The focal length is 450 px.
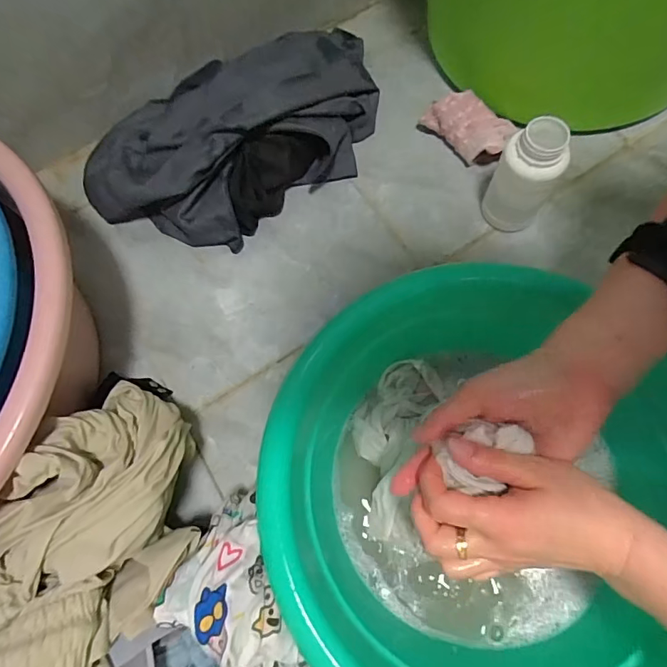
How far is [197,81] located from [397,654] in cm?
64.4

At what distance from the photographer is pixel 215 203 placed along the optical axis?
0.49 m

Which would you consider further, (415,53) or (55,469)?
(415,53)

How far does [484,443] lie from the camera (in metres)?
0.29

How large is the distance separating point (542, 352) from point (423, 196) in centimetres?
30.9

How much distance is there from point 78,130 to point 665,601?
710 mm

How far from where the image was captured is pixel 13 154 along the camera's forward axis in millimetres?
367

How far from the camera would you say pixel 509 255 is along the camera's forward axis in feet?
1.65

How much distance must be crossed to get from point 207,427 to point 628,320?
1.209 feet

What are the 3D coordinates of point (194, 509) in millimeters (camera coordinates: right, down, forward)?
(-131, 166, 428)

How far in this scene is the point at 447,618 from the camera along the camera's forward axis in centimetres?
37.1

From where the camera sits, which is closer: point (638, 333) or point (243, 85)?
point (638, 333)

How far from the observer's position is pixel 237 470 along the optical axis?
0.44 m

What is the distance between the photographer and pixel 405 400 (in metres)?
0.43

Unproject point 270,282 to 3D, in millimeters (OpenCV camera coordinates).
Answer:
(-70, -57, 506)

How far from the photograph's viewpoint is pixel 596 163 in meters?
0.55

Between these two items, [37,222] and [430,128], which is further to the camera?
[430,128]

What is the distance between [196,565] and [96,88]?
1.787ft

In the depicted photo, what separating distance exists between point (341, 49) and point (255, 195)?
0.24 meters

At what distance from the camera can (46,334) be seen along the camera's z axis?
0.33 m

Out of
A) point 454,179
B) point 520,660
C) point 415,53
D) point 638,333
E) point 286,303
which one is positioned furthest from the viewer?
point 415,53

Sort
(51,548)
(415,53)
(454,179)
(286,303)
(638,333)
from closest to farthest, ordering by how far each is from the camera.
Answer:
(638,333)
(51,548)
(286,303)
(454,179)
(415,53)

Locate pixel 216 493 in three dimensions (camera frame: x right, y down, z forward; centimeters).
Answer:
(-11.1, 15.3, 43.3)
